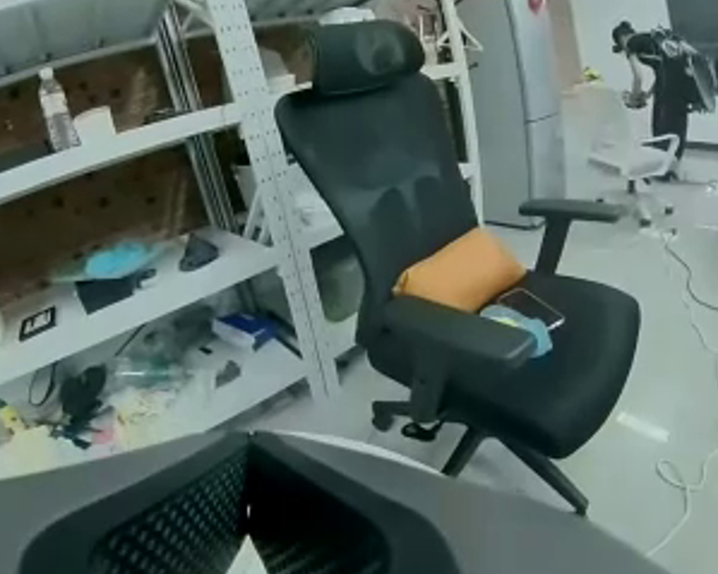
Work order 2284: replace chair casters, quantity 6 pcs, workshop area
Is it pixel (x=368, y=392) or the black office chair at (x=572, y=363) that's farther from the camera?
pixel (x=368, y=392)
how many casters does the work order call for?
The work order calls for 6 pcs.
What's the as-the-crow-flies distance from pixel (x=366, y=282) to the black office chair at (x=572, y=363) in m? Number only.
0.430
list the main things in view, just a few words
office chairs, cushion, phone, shelves, bottle, fridge, person, cables
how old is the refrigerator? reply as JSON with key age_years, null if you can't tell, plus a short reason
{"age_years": null, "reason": "the age of the refrigerator can't be told from a photo"}
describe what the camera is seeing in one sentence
A black office chair with an orange cushion and a phone on its seat stands beside cluttered white metal shelves, with a fridge, a white chair and a person in dark clothes in the background.
